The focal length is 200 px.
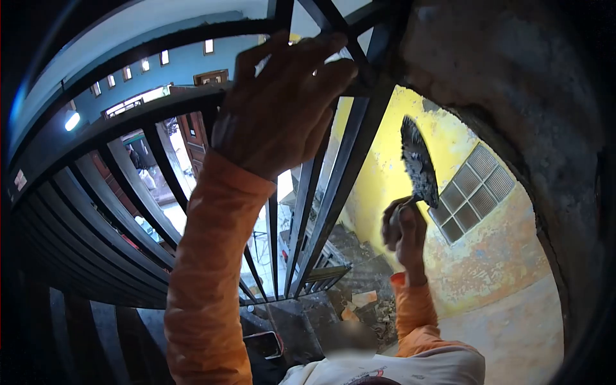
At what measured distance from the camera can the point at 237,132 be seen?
143 millimetres

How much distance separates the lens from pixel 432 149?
1.262 m

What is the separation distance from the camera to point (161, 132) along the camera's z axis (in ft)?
0.510

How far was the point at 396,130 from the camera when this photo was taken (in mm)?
1565

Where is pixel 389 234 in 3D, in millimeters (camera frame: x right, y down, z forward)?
(144, 68, 334)

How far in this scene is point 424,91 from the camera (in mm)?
156

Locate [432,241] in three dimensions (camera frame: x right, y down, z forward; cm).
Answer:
(106.7, 38.8, 144.4)

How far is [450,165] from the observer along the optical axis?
1.145 meters

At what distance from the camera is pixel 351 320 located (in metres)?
1.567

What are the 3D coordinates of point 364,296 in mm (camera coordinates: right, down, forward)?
(572, 1038, 1809)

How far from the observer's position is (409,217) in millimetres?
271

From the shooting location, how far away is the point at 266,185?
18.8 cm
